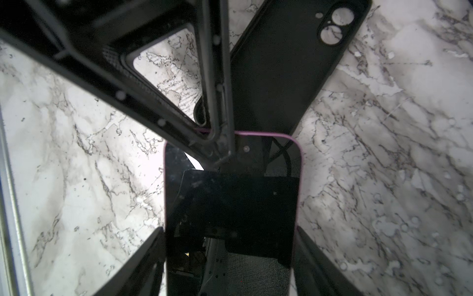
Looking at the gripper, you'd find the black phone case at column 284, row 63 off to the right in this shot.
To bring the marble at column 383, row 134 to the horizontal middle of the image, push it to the left.
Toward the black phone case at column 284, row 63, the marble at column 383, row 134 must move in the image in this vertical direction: up.
